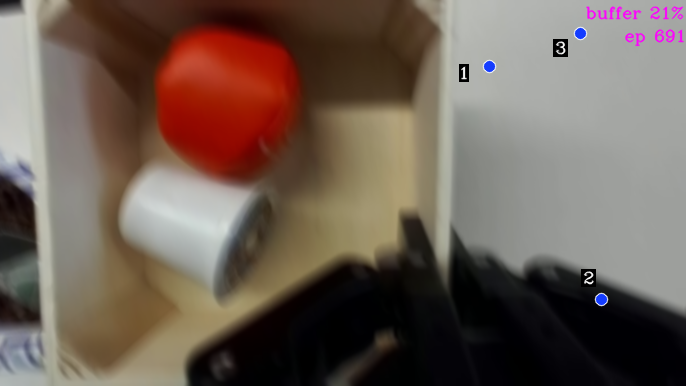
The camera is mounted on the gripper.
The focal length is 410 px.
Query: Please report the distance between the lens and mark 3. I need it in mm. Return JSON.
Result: {"result_mm": 222}
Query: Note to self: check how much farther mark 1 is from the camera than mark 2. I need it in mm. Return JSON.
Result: {"result_mm": 127}
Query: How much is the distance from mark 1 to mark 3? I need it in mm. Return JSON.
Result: {"result_mm": 49}
